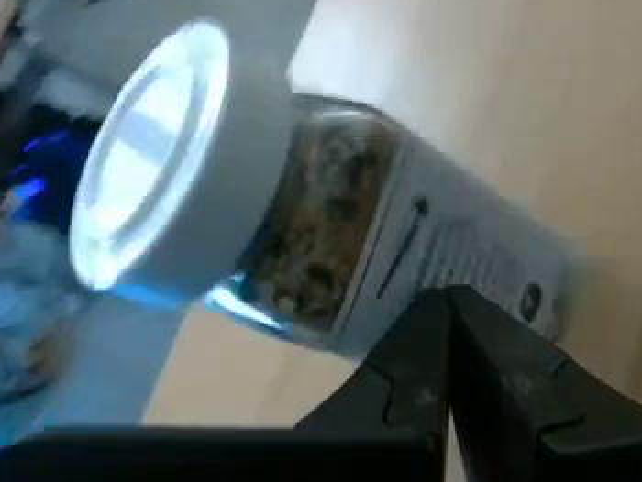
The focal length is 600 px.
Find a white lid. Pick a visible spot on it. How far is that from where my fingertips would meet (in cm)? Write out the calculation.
Where the fingertips would meet: at (440, 312), depth ≈ 11.0 cm
White lid: at (188, 156), depth ≈ 8.8 cm
Ahead = object depth - fingertip depth = 8.8 - 11.0 = -2.2 cm
Right of the fingertips ≈ -4.0 cm
Down from the fingertips ≈ -2.7 cm
Distance = √(ahead² + right² + down²) = √((-2.2)² + (-4.0)² + (-2.7)²) = 5.3 cm
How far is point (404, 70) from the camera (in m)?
0.224
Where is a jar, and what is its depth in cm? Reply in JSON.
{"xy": [268, 204], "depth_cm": 9.3}
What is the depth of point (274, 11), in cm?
259.7
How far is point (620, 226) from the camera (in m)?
0.144
